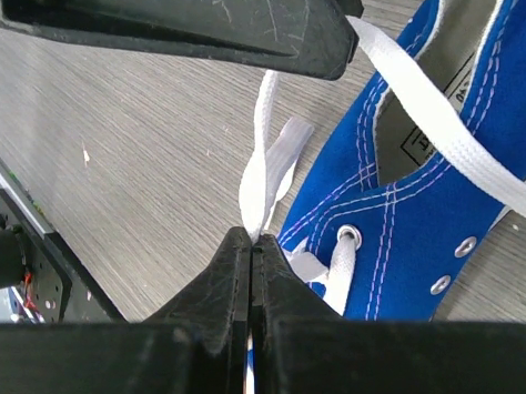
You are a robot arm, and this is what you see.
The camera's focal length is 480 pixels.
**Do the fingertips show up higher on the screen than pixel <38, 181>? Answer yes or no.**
no

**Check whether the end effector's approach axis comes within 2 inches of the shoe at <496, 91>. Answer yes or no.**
no

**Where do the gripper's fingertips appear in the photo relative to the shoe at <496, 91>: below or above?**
below

